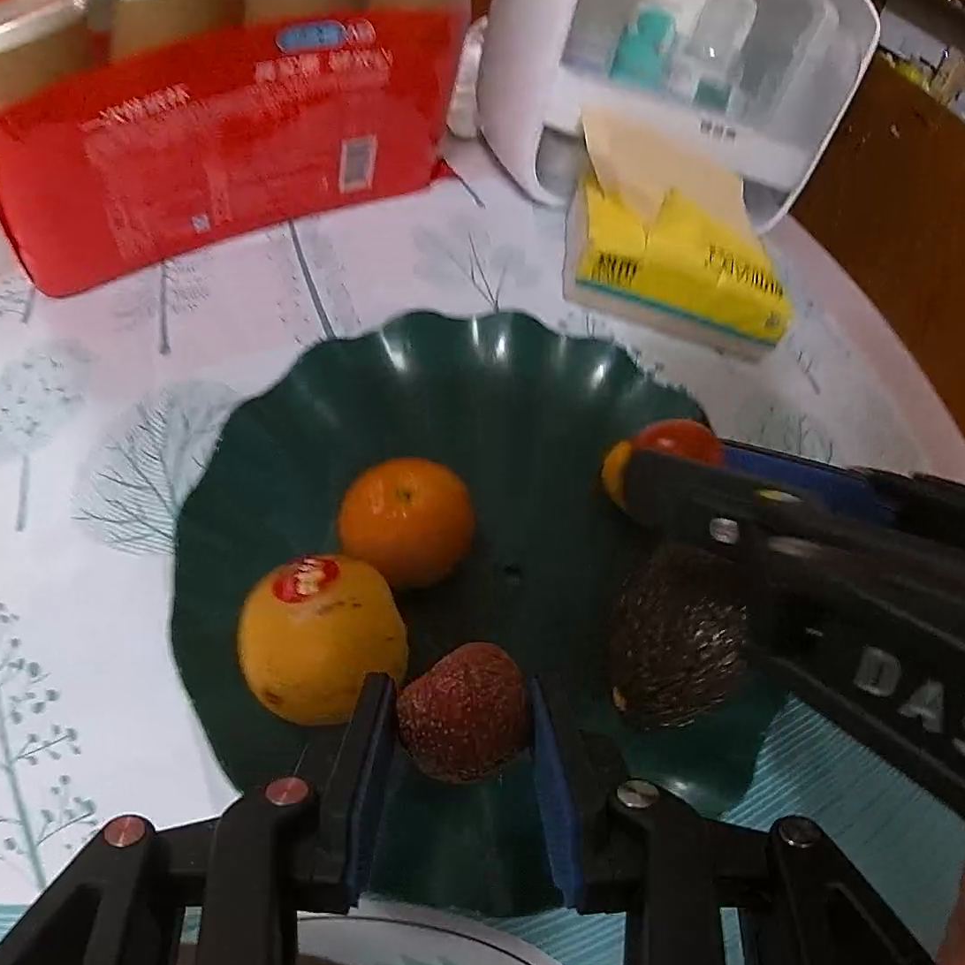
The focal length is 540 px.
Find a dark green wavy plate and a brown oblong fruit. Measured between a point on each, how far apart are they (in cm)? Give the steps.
Dark green wavy plate: pixel (522, 407), depth ≈ 23.6 cm
Brown oblong fruit: pixel (463, 718), depth ≈ 10.5 cm
Gap across the image ≈ 10.2 cm
Depth gap = 23.6 - 10.5 = 13.1 cm
Straight-line distance = √(gap across the image² + depth gap²) = √(10.2² + 13.1²) = 16.6 cm
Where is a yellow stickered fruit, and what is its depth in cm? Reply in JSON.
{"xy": [321, 623], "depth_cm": 14.1}
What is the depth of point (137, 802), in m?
0.158
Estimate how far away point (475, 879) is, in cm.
14.8
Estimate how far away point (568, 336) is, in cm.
23.6
